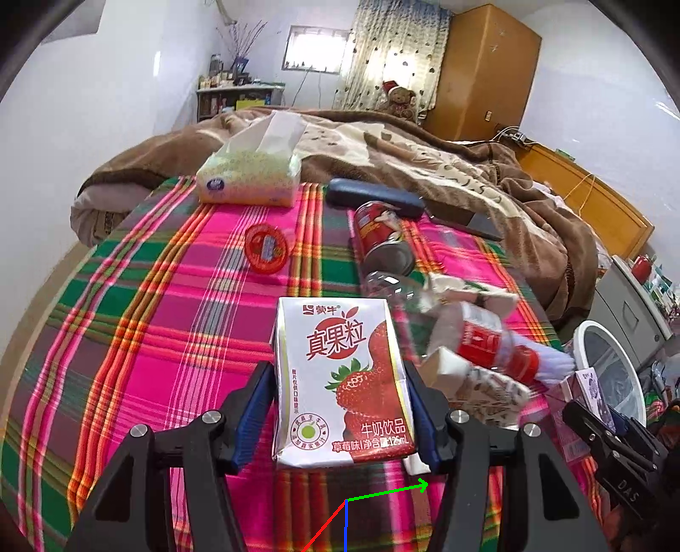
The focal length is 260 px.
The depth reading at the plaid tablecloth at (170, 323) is 17.4cm.
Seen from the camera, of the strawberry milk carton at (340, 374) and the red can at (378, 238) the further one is the red can.
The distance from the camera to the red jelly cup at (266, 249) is 22.1cm.
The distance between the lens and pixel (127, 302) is 17.5cm.
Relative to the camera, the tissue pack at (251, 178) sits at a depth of 29.2cm.
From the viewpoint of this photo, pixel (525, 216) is 75.8cm away.
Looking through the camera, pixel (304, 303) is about 11.0cm away.
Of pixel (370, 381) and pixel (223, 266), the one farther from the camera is pixel (223, 266).
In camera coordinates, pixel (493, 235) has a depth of 38.6cm.
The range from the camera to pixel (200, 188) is 28.6cm.
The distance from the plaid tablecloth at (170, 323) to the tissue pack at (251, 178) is 20.7cm.
